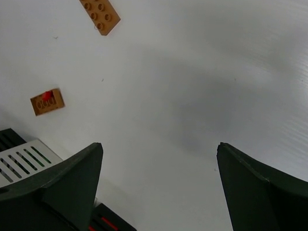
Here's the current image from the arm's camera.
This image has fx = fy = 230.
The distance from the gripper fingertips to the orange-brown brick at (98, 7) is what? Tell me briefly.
The gap is 220 mm.
